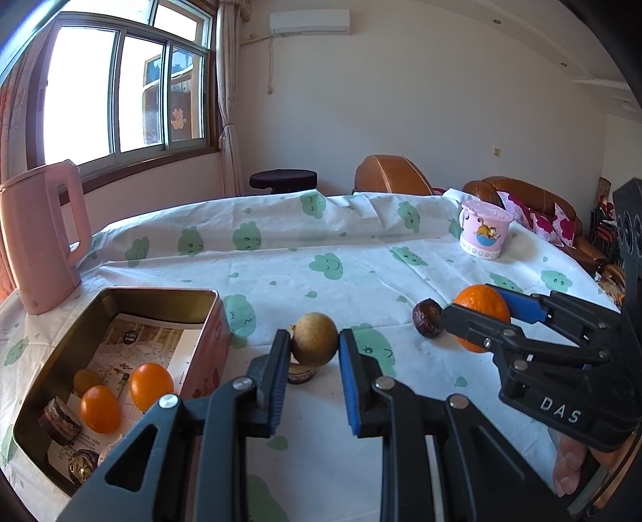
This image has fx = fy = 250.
What's the depth to the spot at <219, 302>? Round it.
0.2 m
Range to the spot at <225, 191>? Round it.
2.2 m
What is the depth value of the spot at <220, 119>? Round it.
1.8 m
Tell me the distance between the spot at <225, 191> and the spot at <346, 84>. Round it.
1.6 m
Depth reading at the spot at <423, 158>? Round it.
2.1 m
If you stretched a string from the spot at <220, 119> straight to the spot at <312, 306>, how long would it be? Round it.
2.3 m
camera to the spot at <346, 84> distance pls
Round it.
1.8 m
